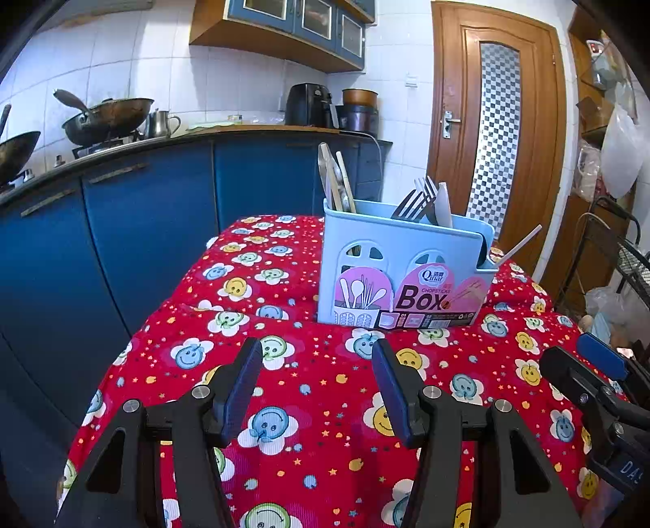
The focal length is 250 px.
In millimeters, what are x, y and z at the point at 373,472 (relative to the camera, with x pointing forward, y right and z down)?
(121, 34, 122)

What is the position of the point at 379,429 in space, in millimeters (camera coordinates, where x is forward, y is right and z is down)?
(149, 42, 106)

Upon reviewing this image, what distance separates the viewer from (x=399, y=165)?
1466 millimetres

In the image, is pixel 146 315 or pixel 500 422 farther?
pixel 146 315

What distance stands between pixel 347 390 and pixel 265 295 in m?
0.155

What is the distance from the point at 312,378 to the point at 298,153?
882 mm

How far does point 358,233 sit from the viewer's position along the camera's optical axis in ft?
0.654

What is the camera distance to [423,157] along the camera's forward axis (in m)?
1.351

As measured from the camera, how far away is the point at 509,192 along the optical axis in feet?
3.615

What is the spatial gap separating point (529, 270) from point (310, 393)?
1678 mm

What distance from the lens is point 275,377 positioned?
7.34 inches

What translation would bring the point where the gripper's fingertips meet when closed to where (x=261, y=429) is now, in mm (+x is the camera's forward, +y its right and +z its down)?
(16, -39, 69)

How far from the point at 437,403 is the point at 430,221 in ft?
0.727

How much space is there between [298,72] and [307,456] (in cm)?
179.9

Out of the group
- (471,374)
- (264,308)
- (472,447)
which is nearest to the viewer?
(472,447)

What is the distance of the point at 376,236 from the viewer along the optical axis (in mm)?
198

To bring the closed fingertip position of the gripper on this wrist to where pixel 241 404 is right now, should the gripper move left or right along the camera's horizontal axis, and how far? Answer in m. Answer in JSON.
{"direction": "left", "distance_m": 0.028}

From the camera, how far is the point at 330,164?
22.2 cm

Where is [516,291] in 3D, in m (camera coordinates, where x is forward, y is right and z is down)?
(0.300, 0.306, 0.020)

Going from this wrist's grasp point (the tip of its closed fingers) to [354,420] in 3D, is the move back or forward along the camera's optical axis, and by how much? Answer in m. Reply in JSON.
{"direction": "forward", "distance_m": 0.026}

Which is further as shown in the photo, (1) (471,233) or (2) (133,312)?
(2) (133,312)

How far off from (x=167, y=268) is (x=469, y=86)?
1.731 meters

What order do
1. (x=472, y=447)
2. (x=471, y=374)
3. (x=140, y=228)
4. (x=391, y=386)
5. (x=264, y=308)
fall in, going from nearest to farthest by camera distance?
(x=391, y=386) < (x=472, y=447) < (x=471, y=374) < (x=264, y=308) < (x=140, y=228)

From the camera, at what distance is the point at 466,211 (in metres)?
1.319

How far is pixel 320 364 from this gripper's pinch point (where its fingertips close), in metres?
0.079

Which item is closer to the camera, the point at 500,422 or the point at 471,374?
the point at 500,422

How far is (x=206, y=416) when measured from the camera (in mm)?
65
